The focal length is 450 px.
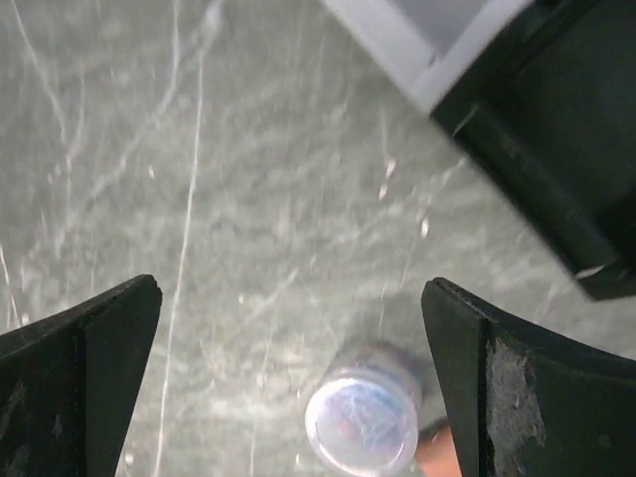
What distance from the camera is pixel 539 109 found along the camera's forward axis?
237 mm

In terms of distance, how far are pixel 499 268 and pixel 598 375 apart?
0.643ft

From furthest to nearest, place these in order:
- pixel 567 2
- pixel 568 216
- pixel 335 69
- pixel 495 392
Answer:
pixel 335 69, pixel 568 216, pixel 567 2, pixel 495 392

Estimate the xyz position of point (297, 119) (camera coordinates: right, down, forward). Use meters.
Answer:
(-0.013, -0.073, 0.275)

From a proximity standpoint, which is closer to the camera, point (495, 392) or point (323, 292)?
point (495, 392)

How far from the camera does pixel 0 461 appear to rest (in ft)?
0.236

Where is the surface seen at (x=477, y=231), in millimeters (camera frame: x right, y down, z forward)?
(89, -4, 254)

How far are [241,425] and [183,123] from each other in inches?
8.39

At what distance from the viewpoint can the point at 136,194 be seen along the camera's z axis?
1.037ft

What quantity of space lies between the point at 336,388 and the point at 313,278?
7.2cm

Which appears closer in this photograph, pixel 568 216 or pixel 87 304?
pixel 87 304

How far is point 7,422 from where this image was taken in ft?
0.240

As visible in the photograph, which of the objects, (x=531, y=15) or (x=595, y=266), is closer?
(x=531, y=15)

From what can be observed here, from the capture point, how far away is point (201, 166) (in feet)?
0.979

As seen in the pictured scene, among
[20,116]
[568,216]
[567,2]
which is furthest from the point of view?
[20,116]

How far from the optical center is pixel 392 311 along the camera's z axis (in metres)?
0.275

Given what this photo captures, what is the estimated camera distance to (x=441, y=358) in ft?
0.428

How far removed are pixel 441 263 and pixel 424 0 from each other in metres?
0.147

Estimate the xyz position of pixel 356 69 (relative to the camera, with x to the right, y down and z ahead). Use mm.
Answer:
(23, -98, 261)

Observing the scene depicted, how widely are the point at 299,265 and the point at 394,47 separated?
140 millimetres

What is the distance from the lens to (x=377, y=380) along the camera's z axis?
23.8 centimetres

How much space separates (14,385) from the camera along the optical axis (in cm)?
7.5

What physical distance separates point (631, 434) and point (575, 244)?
171 millimetres
